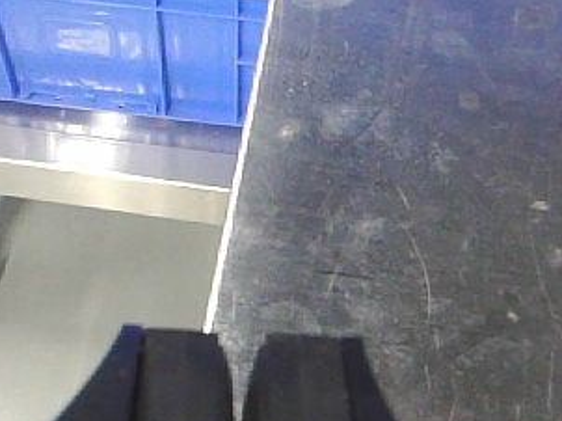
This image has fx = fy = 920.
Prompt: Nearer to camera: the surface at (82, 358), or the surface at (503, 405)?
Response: The surface at (503, 405)

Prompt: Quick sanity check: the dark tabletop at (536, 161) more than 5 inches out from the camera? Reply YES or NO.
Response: YES

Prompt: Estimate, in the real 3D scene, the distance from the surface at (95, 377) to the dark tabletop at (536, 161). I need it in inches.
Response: 9.0 inches

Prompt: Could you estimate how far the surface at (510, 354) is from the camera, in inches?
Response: 10.6 inches

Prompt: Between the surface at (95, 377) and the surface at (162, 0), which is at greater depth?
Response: The surface at (162, 0)

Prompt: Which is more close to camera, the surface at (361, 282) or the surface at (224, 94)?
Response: The surface at (361, 282)

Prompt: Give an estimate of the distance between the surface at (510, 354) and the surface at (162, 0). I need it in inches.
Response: 19.1 inches

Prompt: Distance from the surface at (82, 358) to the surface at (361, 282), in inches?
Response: 36.1 inches

